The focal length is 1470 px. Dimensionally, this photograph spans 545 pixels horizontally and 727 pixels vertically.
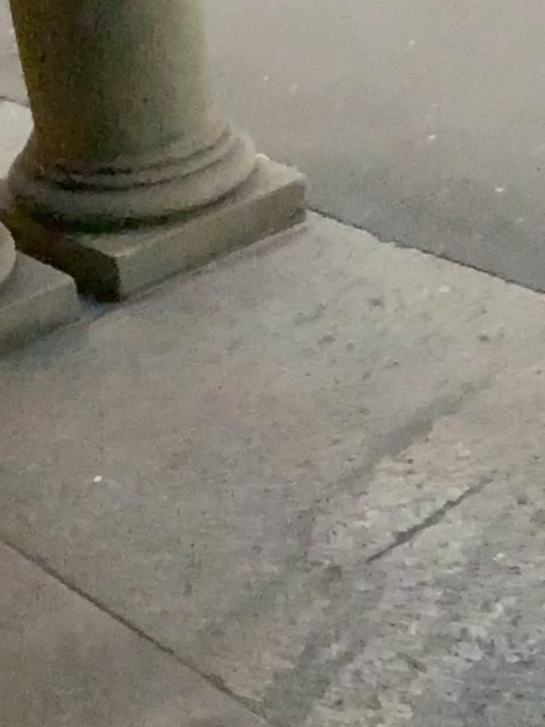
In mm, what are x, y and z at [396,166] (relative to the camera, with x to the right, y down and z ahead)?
(319, -501, 3806)

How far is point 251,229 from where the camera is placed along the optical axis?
345 cm

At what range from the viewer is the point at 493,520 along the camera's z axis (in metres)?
2.42

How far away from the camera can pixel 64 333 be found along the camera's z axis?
10.3 feet

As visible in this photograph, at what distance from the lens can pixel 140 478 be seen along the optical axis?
2.61 m

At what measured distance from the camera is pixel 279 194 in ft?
11.5

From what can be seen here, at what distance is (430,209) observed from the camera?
3.57 metres

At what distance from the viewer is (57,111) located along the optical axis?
3273 mm

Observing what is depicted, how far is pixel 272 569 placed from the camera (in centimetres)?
234

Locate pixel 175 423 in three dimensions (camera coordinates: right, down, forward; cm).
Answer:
(-18, 11, 277)

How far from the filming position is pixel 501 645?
2.14 m
